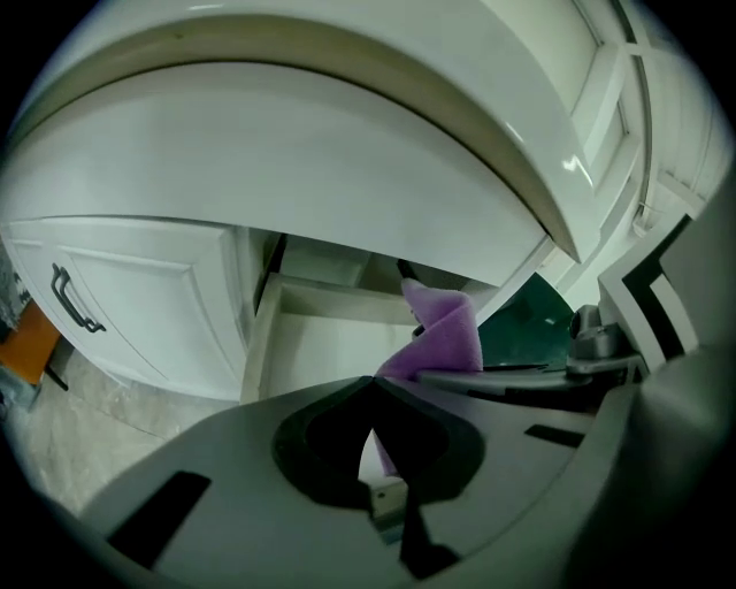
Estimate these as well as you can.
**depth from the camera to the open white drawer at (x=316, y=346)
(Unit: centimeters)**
19.6 centimeters

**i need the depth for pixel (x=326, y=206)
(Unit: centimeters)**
9.1 centimeters

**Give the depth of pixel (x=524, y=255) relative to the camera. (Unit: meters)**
0.159 meters

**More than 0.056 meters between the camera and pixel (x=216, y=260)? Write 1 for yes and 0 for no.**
1

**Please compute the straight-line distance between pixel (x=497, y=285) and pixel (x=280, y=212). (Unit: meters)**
0.242 meters

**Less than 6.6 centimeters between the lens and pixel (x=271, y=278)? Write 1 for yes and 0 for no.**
0

